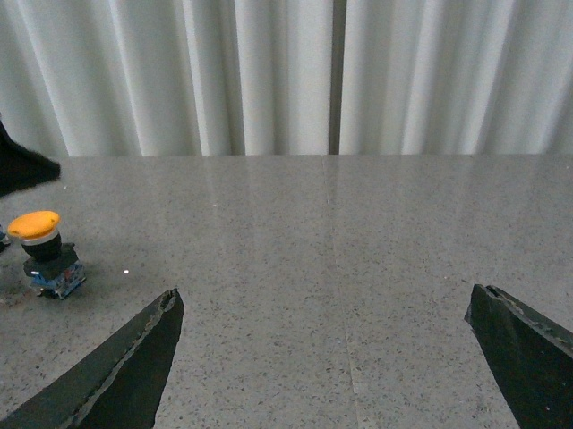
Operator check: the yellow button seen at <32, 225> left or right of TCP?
left
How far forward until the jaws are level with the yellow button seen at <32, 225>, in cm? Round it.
18 cm
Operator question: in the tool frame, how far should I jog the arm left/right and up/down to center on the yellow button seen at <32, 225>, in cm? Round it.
23 cm to the left, then 9 cm down
